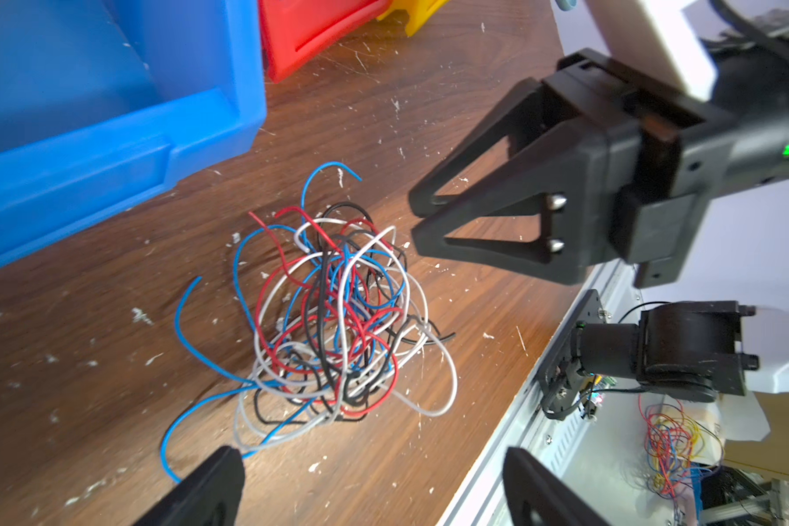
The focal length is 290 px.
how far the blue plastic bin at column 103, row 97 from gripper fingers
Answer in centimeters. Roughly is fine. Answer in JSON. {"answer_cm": 19}
